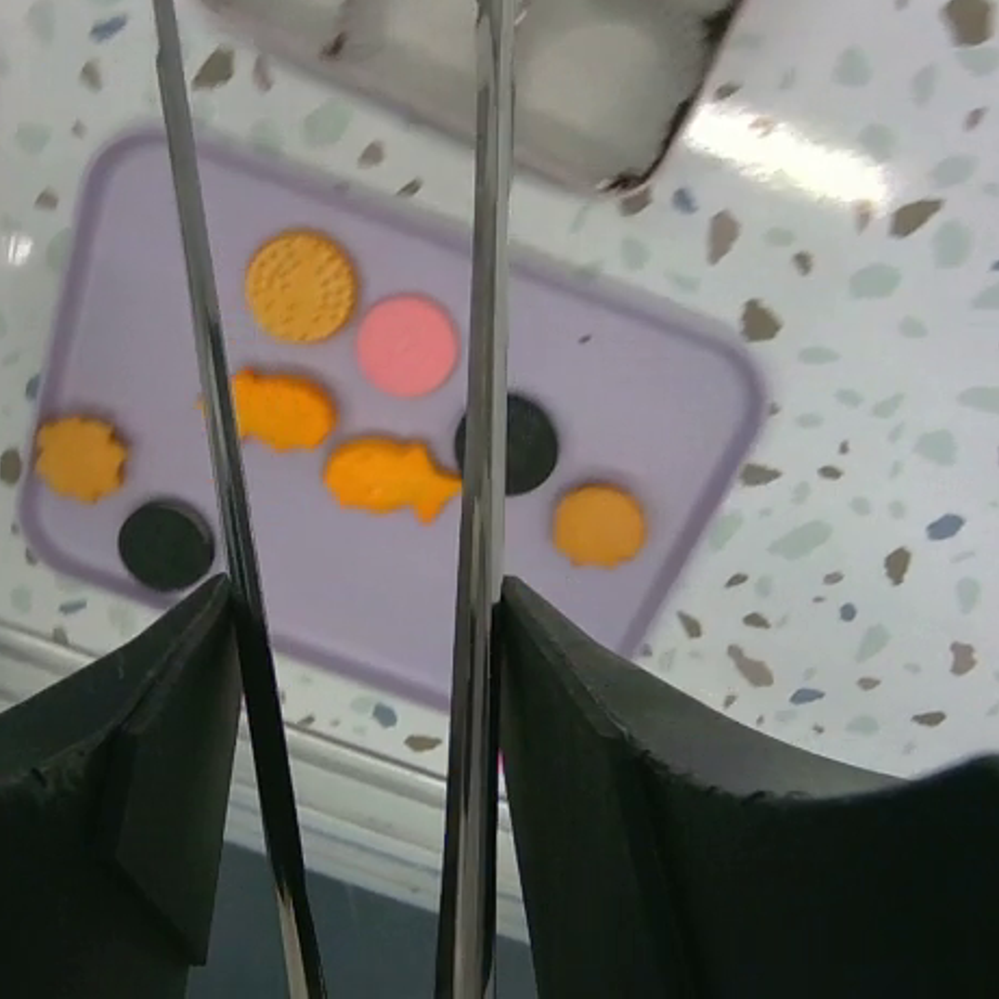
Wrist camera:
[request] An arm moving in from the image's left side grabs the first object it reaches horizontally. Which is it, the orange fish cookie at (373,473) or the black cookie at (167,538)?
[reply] The black cookie
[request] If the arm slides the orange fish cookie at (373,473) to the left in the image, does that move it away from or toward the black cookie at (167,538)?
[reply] Toward
